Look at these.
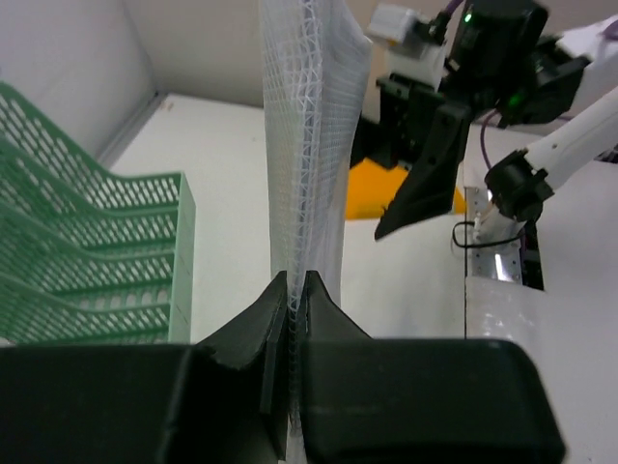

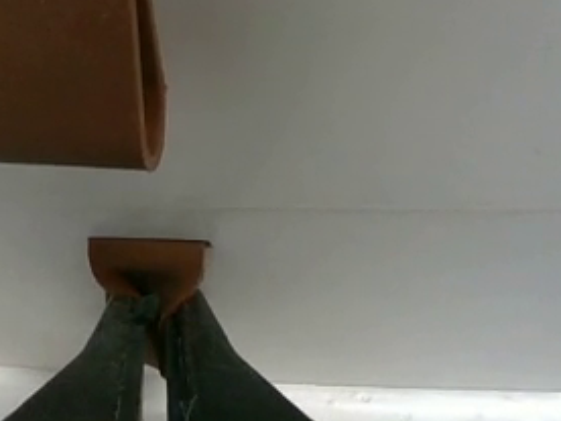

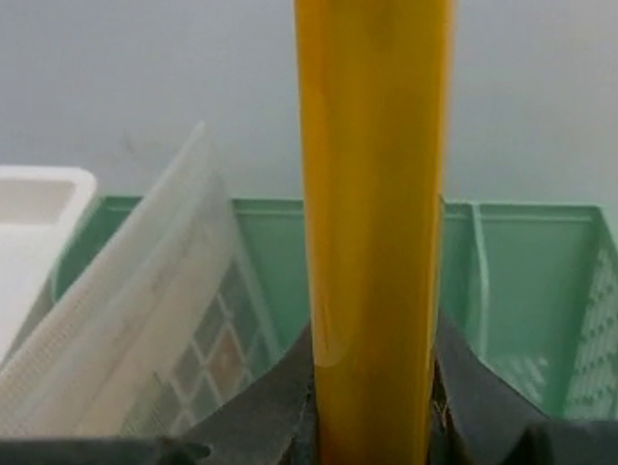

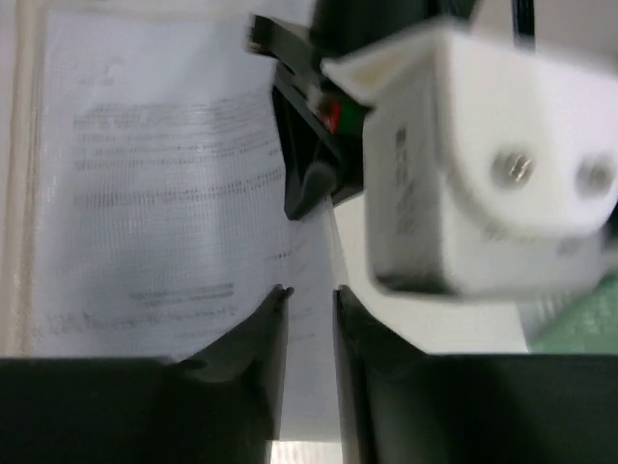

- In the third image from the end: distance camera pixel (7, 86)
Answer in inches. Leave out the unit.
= 3.3
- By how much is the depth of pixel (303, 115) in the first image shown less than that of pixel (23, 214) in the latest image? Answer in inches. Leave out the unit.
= 4.5
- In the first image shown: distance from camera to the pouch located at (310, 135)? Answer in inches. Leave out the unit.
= 4.9
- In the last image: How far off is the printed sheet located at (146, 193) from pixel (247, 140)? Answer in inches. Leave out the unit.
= 3.3
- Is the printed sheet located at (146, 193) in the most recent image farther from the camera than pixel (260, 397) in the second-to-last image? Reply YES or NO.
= YES
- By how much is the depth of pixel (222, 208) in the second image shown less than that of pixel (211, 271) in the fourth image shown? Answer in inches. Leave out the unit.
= 5.2
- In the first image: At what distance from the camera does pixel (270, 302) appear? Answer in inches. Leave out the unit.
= 4.2
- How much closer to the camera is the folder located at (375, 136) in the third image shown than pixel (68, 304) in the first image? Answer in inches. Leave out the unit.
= 15.1
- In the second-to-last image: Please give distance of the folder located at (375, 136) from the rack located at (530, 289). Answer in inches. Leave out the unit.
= 15.4
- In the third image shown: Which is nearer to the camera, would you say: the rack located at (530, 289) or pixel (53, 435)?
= pixel (53, 435)
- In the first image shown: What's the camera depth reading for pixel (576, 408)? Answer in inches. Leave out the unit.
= 19.2
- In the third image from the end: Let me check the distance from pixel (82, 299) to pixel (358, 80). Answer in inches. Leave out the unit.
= 3.2
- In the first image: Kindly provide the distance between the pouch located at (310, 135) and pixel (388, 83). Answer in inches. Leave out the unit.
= 9.9
